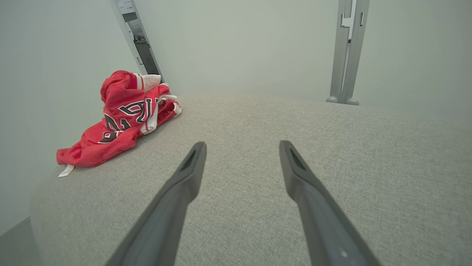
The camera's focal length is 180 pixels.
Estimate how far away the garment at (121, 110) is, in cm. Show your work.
Actual size ≈ 26.1 cm
Opposite edges: (56, 157), (161, 83)
Apparent size = √((161 - 56)² + (157 - 83)²) = 128 px
Depth = focal length × actual size / apparent size = 180 × 26.1 / 128 = 36.7 cm
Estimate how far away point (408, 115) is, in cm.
30.2
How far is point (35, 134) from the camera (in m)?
0.61
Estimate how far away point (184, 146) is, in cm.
31.9
